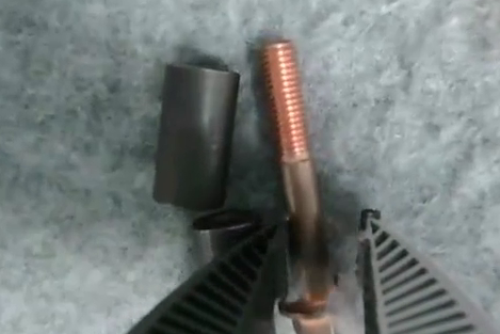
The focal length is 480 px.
To bring the black sleeve @ (195, 133) to the copper bolt @ (291, 138), should the robot move it toward the left or the right side of the image?
Answer:
right
Would the black sleeve @ (195, 133) be too wide for fingers opened to 35 millimeters? True or false?
Answer:
false
